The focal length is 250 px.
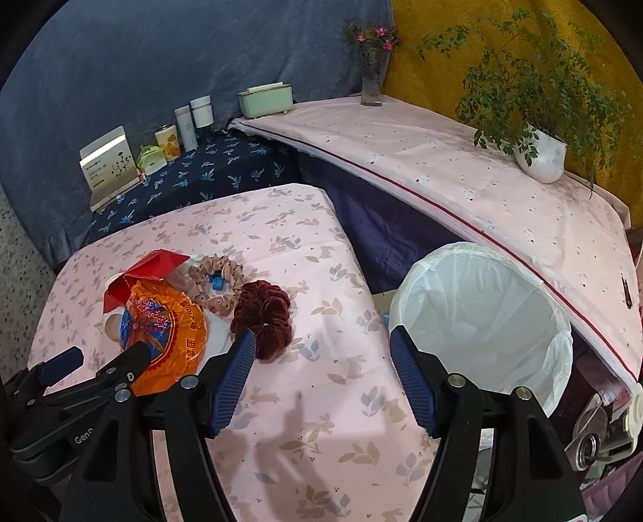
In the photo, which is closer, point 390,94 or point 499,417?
point 499,417

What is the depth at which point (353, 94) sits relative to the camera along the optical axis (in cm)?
104.1

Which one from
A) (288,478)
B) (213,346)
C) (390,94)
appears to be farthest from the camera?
(390,94)

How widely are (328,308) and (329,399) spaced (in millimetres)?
100

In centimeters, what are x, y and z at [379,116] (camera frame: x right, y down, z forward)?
(20.0, -54.3, 74.3)

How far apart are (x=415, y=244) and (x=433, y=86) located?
29.56 inches

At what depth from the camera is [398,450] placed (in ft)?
0.538

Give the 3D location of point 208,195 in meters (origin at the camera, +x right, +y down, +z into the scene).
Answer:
(-0.339, -0.221, 0.660)

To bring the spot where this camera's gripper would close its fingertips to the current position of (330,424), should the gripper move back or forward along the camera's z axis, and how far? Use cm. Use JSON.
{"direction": "forward", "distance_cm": 5.8}

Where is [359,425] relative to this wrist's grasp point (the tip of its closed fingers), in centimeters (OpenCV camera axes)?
(3.0, 9.8, 5.5)

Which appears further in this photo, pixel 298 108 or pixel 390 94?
pixel 390 94

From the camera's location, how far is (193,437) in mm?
51

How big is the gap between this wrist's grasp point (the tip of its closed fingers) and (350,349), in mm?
116

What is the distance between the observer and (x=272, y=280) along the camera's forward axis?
30.2 centimetres

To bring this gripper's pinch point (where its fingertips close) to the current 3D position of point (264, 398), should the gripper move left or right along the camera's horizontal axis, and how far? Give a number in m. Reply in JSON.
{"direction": "left", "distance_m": 0.056}

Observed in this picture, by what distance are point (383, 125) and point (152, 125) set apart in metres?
0.848

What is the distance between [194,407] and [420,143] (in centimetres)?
66.3

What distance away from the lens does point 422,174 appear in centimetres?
38.8

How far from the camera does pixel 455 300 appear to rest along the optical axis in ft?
1.179

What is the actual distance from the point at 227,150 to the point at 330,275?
0.697m

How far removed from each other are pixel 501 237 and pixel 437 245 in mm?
296

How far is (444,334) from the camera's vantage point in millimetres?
409

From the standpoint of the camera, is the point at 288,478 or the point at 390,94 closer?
the point at 288,478

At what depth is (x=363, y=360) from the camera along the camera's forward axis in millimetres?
225

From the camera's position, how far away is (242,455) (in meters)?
0.167

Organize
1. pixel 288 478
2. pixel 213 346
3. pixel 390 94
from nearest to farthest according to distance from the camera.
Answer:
1. pixel 288 478
2. pixel 213 346
3. pixel 390 94

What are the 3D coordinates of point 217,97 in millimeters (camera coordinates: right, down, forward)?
(-424, -691, 756)
